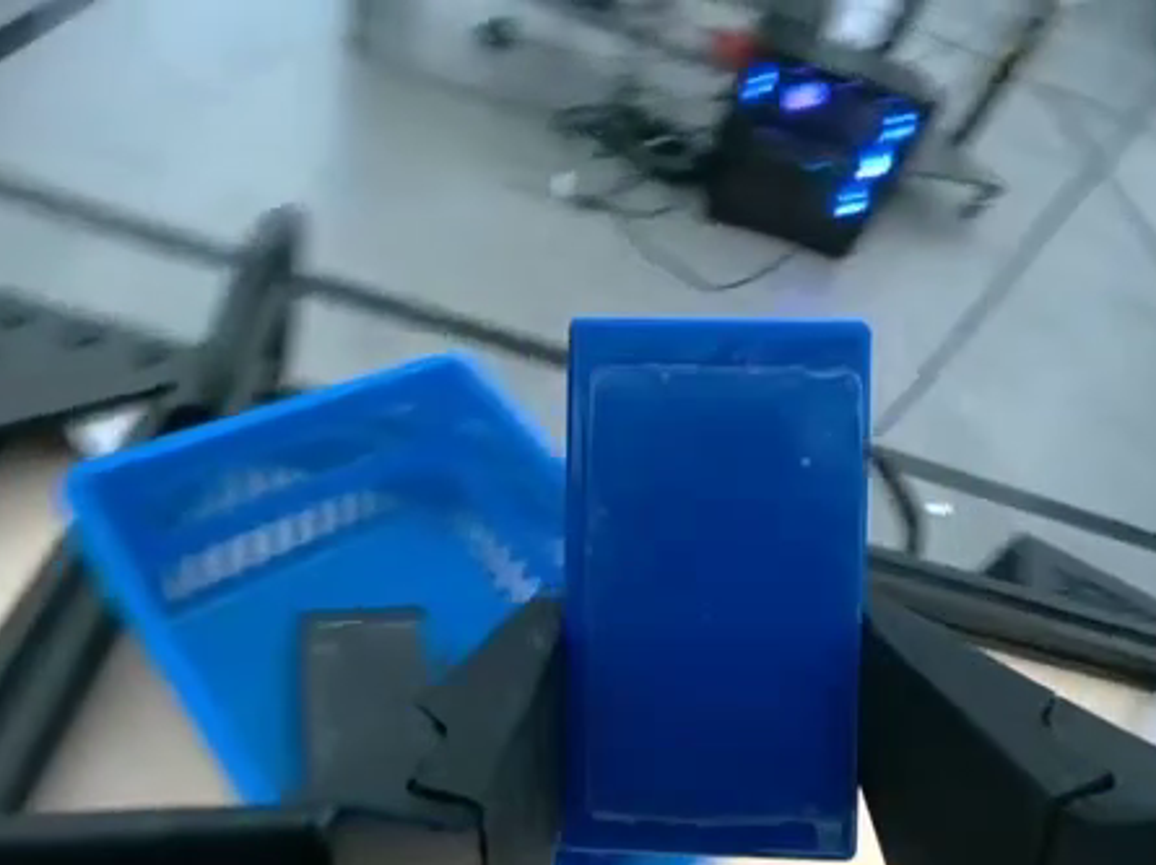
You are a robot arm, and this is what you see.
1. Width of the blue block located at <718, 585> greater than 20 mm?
Yes
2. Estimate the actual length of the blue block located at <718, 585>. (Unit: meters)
Estimated 0.060 m.
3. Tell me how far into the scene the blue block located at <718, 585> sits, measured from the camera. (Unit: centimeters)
9.3 cm.
